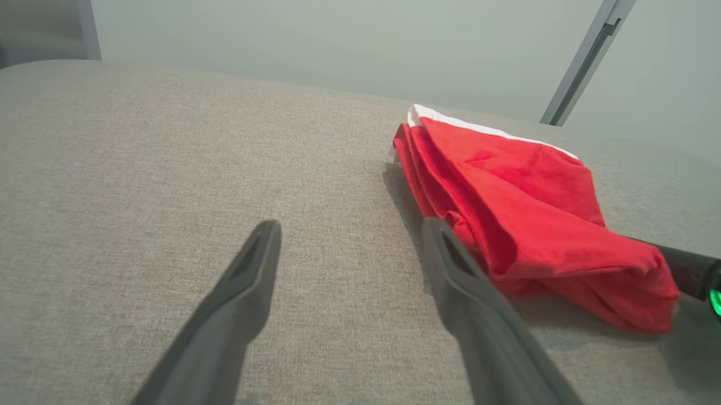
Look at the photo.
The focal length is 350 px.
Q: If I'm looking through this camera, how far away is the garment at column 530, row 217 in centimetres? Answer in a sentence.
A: The garment at column 530, row 217 appears at a camera distance of 19.1cm.
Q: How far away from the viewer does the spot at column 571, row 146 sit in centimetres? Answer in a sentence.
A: The distance between the lens and the spot at column 571, row 146 is 42.8cm.
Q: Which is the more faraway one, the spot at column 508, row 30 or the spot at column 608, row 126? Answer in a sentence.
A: Between the spot at column 608, row 126 and the spot at column 508, row 30, the one that lies farther from the camera is the spot at column 608, row 126.
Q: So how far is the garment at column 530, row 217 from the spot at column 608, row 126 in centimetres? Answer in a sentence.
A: Going straight from the garment at column 530, row 217 to the spot at column 608, row 126 covers 86.0cm.
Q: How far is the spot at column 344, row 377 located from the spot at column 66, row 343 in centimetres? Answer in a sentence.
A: The direct distance between the spot at column 344, row 377 and the spot at column 66, row 343 works out to 12.7cm.
